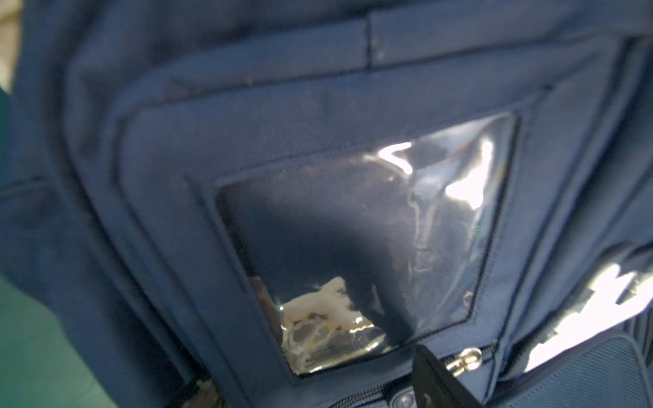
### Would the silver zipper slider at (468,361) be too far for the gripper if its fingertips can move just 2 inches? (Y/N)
Y

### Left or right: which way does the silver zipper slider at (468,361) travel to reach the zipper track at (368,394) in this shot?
left

